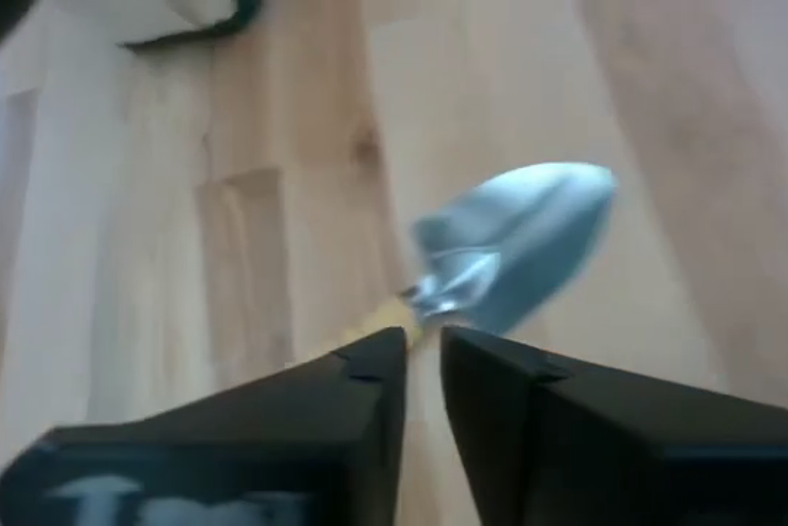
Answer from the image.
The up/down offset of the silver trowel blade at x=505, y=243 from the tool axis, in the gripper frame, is 0.3 in up.
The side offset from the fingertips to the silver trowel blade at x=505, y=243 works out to 1.3 in right.
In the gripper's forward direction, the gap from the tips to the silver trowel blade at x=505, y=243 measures 2.4 in.
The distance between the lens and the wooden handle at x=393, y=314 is 6.5 in.
